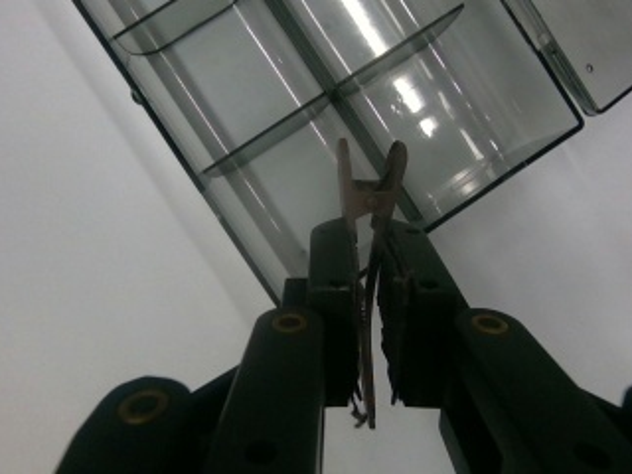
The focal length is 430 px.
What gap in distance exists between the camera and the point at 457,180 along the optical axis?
189 mm

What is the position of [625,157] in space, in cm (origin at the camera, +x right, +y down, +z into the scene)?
(14.2, -3.7, 19.4)

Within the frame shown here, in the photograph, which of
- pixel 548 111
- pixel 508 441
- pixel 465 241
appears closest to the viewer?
pixel 508 441

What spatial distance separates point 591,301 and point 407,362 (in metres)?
0.161

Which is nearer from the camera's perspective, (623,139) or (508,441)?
(508,441)

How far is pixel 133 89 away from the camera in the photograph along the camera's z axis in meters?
0.141

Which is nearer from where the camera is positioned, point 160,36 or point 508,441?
point 508,441

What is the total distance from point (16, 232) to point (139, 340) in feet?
0.226

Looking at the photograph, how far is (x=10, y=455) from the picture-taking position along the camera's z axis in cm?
18.5

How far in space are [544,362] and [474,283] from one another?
0.446 feet

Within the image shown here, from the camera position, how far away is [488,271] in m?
0.192

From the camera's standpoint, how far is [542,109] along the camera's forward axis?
17.4 cm

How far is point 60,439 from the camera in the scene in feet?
0.608

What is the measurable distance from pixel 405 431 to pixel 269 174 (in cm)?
13.0

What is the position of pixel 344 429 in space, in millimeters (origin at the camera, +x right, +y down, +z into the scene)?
(13, 86, 192)

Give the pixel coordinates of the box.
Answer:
(200,172)

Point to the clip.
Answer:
(368, 188)

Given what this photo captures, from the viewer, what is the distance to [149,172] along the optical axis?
0.184 metres

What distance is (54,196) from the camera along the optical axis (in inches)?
7.18
